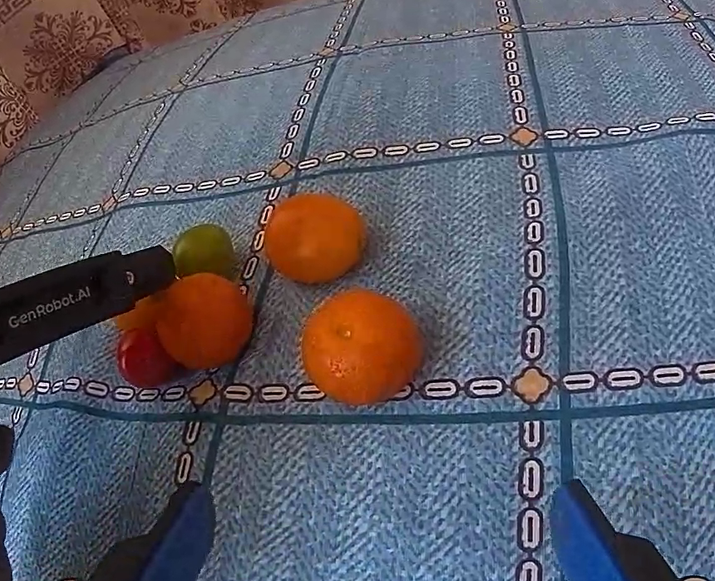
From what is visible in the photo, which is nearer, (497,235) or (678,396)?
(678,396)

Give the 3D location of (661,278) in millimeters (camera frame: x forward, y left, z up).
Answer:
(166, -112, 7)

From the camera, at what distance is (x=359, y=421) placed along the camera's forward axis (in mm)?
173

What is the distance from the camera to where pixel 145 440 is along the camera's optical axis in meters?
0.195

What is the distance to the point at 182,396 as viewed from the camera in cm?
19.9

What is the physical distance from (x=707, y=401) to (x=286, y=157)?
0.233 metres

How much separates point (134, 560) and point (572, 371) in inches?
5.53

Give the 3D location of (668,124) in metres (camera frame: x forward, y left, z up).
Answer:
(0.207, -0.148, 0.086)

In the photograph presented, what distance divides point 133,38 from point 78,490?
2.142 feet

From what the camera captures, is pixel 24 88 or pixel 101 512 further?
pixel 24 88

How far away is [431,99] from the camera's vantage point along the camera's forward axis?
0.268m

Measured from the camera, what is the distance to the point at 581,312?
0.557 ft

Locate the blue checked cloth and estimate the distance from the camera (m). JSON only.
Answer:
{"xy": [675, 275], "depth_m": 0.164}

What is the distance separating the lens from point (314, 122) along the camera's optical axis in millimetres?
286

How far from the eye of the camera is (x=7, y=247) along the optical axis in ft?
1.088

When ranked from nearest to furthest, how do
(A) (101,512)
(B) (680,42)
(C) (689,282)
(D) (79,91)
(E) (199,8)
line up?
(C) (689,282)
(A) (101,512)
(B) (680,42)
(D) (79,91)
(E) (199,8)

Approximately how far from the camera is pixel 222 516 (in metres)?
0.165

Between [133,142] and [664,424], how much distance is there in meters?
0.367
